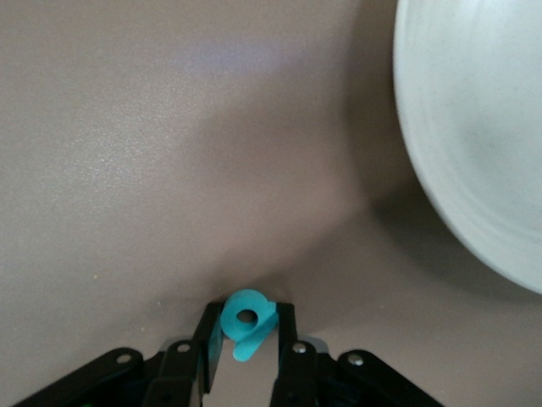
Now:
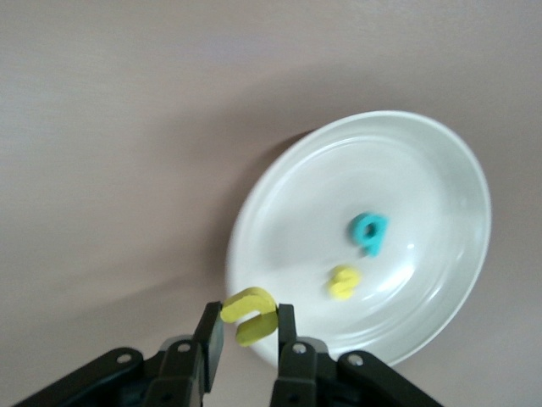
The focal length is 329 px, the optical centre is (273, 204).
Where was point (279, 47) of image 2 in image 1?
out of view
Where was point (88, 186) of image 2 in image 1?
[152, 45]
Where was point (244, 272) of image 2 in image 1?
[416, 121]
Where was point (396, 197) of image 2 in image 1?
out of view
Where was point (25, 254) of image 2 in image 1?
[97, 166]
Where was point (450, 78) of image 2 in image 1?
out of view
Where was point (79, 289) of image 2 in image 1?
[172, 207]
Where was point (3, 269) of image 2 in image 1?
[78, 191]
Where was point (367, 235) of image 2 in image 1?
out of view
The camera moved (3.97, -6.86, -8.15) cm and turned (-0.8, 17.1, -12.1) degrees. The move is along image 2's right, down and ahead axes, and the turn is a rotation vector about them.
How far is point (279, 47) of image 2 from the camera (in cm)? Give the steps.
In image 1: out of view, so can't triangulate
Depth by eye ≈ 20.1 cm
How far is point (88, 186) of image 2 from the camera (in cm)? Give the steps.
In image 1: (152, 45)
Lens distortion: small
Without the rotation = (152, 45) rotated by (0.8, -17.1, 12.1) degrees = (68, -24)
Parallax in y = -24 - 186 = -210 px
Pixels from centre = -24 - 204 = -228 px
Depth = (focal length * move down - pixels from centre * move ahead) / parallax = (329 * (-6.86) - (-228) * (-8.15)) / (-210) = (-2256.94 - 1858.2) / (-210) = -4115.14 / (-210) = 19.6 cm
